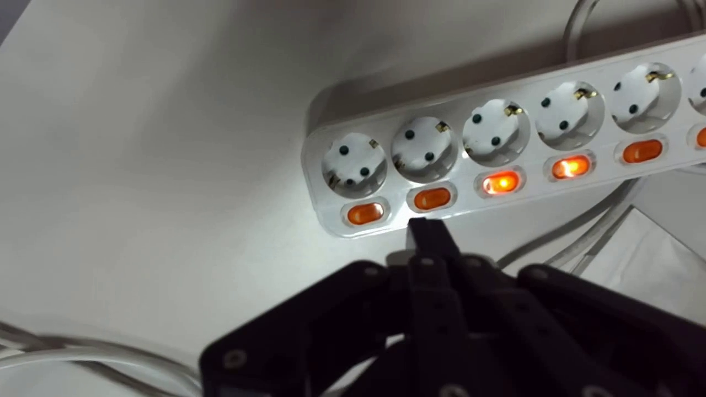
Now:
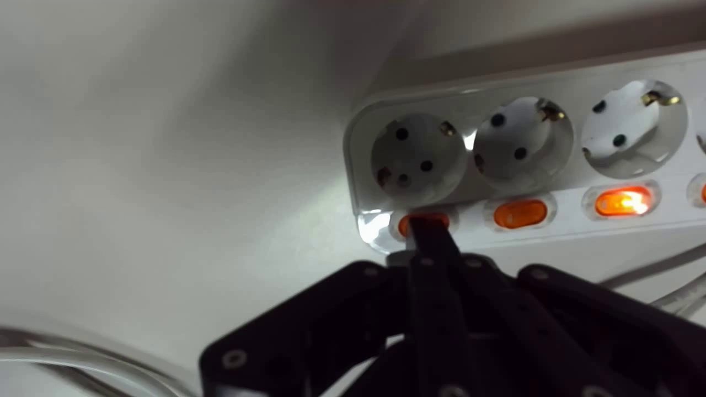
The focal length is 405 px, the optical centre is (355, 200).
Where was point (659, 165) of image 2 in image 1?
[519, 155]
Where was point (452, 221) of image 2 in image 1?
[385, 209]
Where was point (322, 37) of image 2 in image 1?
[280, 86]
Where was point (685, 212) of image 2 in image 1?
[545, 186]
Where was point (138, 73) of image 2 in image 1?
[146, 123]
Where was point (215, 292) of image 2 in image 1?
[215, 288]
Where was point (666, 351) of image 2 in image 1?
on the gripper
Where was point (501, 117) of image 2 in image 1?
[411, 132]
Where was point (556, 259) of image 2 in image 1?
[476, 235]
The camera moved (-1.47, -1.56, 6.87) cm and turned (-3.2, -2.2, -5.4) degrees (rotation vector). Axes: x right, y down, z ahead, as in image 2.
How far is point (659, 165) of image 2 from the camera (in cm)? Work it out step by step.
Match in image 1: (519, 155)
Lens distortion: small
Without the rotation = (519, 155) rotated by (3.2, 2.2, 5.4) degrees = (543, 148)
Shift in x = 543 − 659 = -116 px
Pixels from centre = 543 − 355 = 188 px
Depth = (focal length × move right − pixels from centre × move ahead) / shift = (405 × (-1.47) − 188 × 6.87) / (-116) = (-595.35 − 1291.56) / (-116) = -1886.91 / (-116) = 16.3 cm
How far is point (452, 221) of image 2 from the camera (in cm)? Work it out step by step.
Match in image 1: (385, 209)
Lens distortion: small
Without the rotation = (385, 209) rotated by (3.2, 2.2, 5.4) degrees = (401, 190)
Shift in x = 401 − 452 = -51 px
Pixels from centre = 401 − 355 = 46 px
Depth = (focal length × move right − pixels from centre × move ahead) / shift = (405 × (-1.47) − 46 × 6.87) / (-51) = (-595.35 − 316.02) / (-51) = -911.37 / (-51) = 17.9 cm
